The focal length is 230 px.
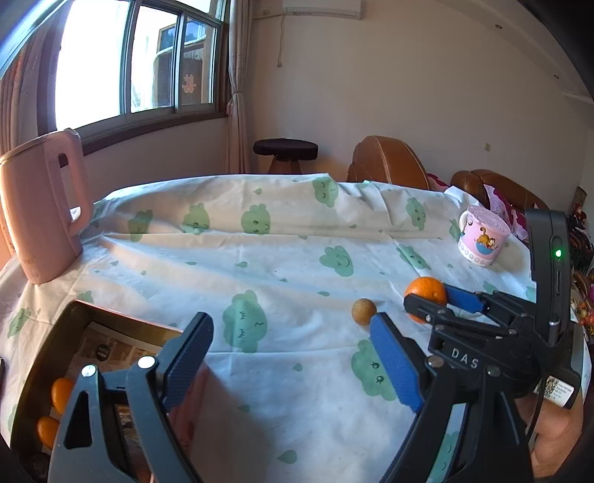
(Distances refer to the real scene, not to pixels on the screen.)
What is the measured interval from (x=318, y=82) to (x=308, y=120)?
1.488ft

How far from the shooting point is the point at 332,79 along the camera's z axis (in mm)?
1777

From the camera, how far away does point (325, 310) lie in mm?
227

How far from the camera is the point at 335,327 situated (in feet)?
0.690

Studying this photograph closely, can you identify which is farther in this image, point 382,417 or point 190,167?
point 190,167

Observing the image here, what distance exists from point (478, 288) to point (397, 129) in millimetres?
2312

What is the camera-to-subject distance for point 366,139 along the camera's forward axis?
149.6 cm

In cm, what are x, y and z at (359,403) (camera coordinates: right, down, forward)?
(5.6, 12.0, 14.8)

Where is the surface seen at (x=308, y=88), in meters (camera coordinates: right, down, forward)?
(0.186, -1.711, 1.888)

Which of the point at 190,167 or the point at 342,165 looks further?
the point at 342,165

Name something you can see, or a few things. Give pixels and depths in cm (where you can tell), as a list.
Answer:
- cardboard box [123,334]: 16.7 cm
- stool [285,151]: 182.1 cm
- pink kettle [41,208]

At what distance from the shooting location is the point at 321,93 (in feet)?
6.223

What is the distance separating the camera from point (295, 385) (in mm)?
160

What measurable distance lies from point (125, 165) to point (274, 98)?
1.732 meters

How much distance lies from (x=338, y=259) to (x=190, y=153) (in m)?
1.726

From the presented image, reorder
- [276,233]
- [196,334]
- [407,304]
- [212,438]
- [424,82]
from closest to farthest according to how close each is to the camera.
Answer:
1. [196,334]
2. [212,438]
3. [407,304]
4. [276,233]
5. [424,82]

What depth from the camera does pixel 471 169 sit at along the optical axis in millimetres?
1907

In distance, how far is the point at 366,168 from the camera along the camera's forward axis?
152.3 cm
